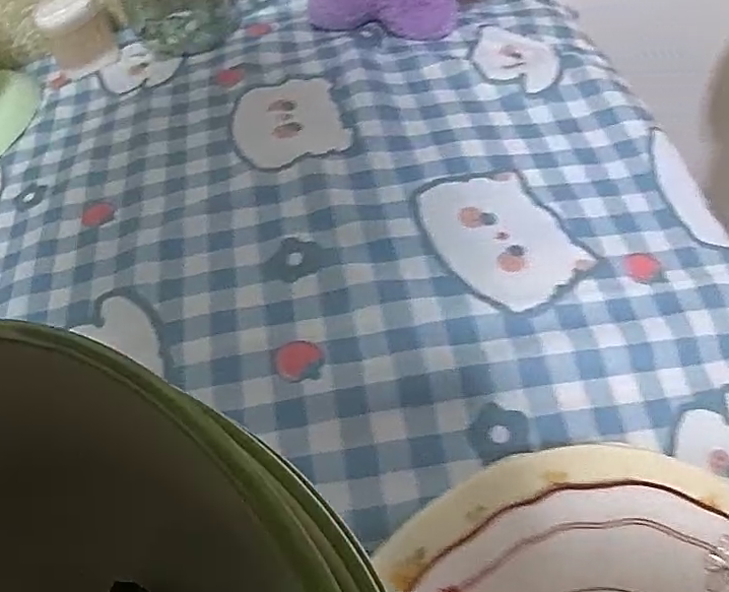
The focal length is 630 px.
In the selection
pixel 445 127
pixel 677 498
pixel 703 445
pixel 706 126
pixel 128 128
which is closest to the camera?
pixel 677 498

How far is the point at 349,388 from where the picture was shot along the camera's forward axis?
287mm

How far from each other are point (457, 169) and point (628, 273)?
0.385 ft

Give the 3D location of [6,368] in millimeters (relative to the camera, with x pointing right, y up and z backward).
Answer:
(-52, -9, -81)

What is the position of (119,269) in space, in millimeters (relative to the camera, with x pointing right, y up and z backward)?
(-141, 19, -346)

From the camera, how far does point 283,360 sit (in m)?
0.298

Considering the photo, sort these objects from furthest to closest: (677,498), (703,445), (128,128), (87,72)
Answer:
(87,72) → (128,128) → (703,445) → (677,498)

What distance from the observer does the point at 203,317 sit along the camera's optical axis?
0.319 meters

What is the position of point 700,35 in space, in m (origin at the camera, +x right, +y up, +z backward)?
(0.397, 0.326, -0.615)

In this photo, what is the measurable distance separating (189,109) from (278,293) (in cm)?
19.6

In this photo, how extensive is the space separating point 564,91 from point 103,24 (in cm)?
36.8

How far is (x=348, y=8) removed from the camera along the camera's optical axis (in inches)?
18.07

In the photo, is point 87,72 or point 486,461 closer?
point 486,461

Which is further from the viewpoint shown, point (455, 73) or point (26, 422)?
point (455, 73)

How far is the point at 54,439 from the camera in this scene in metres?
0.096

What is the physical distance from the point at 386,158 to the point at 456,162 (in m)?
0.042

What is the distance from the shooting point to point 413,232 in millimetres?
343

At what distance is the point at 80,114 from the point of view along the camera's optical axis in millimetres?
458

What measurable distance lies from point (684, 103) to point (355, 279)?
61.0 centimetres

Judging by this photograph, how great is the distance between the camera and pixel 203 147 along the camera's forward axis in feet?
1.332

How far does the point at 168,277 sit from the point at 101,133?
0.174m

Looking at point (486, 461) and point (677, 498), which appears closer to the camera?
point (677, 498)

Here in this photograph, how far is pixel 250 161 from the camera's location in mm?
388
